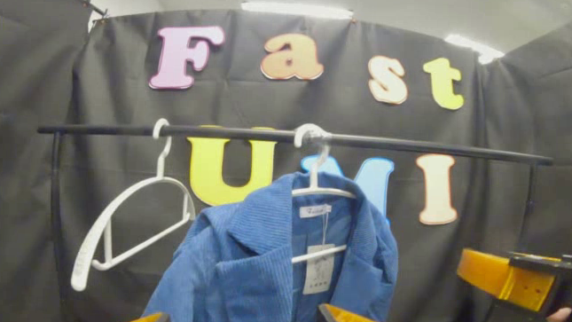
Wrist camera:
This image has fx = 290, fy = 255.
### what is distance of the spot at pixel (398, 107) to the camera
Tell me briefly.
The camera is 109.9 cm from the spot at pixel (398, 107).

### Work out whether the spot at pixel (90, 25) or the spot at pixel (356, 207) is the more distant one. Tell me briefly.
The spot at pixel (90, 25), it's more distant.

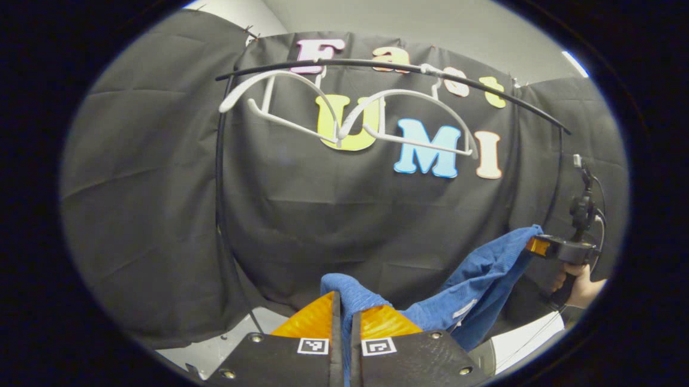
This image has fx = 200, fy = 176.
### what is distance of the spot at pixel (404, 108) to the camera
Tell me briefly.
The camera is 85.9 cm from the spot at pixel (404, 108).

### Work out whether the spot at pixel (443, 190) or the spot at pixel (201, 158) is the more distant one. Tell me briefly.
The spot at pixel (443, 190), it's more distant.

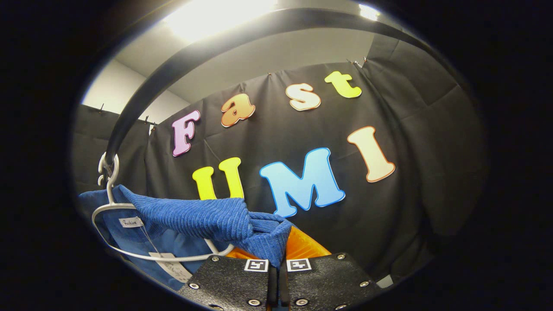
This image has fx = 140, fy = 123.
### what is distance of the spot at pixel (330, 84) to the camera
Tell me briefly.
The camera is 69.3 cm from the spot at pixel (330, 84).

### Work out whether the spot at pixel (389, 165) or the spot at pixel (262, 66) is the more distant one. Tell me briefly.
The spot at pixel (262, 66), it's more distant.

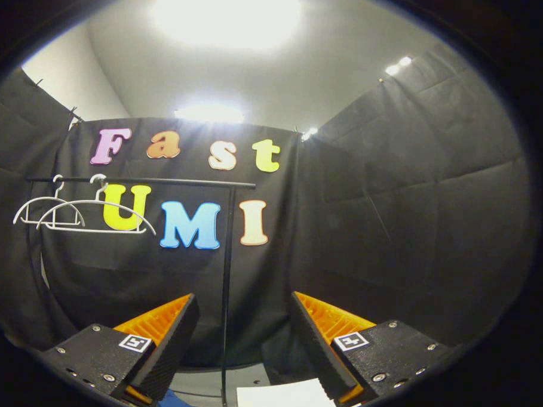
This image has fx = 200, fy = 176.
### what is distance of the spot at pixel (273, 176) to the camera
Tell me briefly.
The camera is 124.0 cm from the spot at pixel (273, 176).

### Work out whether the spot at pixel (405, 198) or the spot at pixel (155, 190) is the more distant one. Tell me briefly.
The spot at pixel (155, 190), it's more distant.

